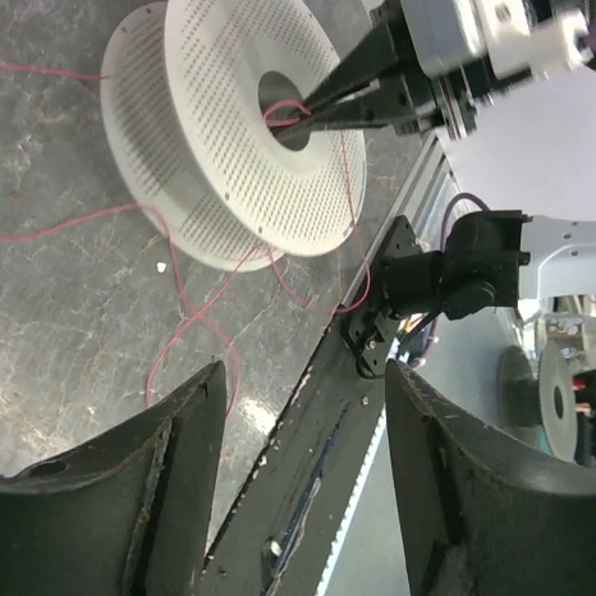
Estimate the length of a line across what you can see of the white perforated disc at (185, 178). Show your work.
Actual size ≈ 16.9 cm
Edges: (115, 31), (228, 269)
Size in pixels = sqrt((228 - 115)^2 + (269 - 31)^2) = 263 px
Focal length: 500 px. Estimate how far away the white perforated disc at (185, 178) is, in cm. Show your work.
Depth = focal length * actual size / size in pixels = 500 * 16.9 / 263 = 32.1 cm
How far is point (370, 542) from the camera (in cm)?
46.5
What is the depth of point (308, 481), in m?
0.41
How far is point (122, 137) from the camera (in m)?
0.31
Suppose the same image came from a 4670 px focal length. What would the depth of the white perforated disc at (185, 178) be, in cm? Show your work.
Depth = focal length * actual size / size in pixels = 4670 * 16.9 / 263 = 300.1 cm
